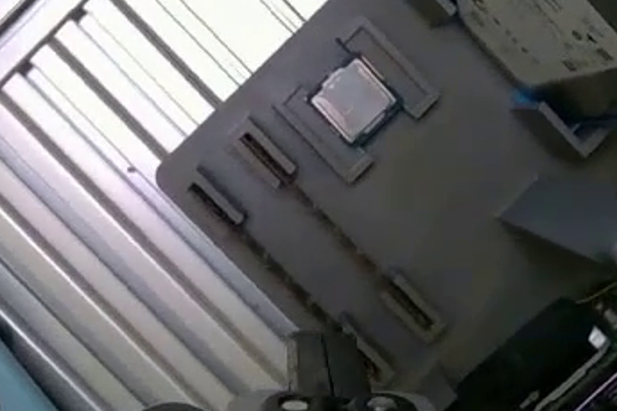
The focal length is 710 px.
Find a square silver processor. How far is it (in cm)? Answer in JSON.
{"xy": [352, 99], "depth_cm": 35.8}
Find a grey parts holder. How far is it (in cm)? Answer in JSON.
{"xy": [356, 174], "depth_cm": 36.2}
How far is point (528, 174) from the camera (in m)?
0.372
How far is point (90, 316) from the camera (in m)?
0.383
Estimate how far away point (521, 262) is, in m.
0.374
